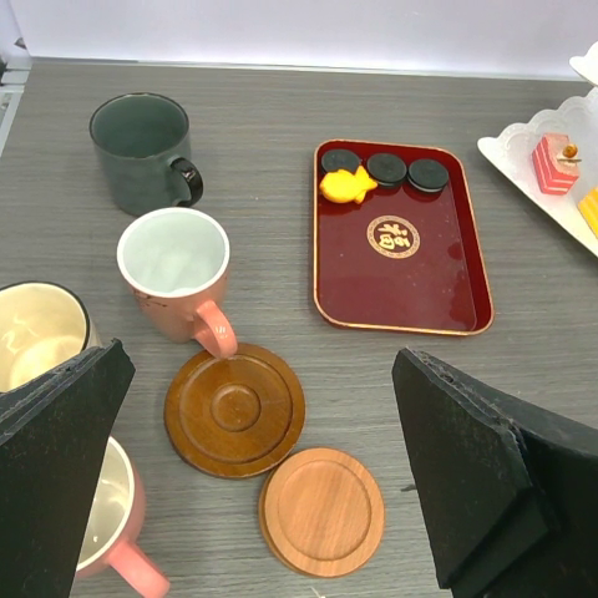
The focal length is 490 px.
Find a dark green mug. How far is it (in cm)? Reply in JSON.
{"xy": [137, 130], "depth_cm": 48.6}
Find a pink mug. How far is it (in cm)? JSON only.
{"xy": [173, 249], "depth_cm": 40.5}
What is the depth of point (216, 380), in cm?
39.4
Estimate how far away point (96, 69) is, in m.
0.619
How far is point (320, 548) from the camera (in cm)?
34.2
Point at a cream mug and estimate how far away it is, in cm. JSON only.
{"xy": [26, 327], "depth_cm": 37.5}
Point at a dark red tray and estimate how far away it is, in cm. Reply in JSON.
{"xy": [434, 292], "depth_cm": 47.3}
